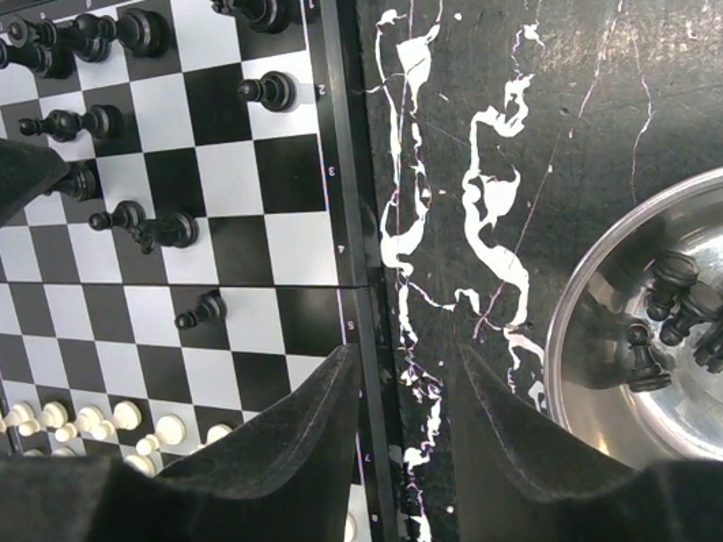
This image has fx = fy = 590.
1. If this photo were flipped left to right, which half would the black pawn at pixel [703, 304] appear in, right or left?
left
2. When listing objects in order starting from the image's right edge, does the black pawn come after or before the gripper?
before
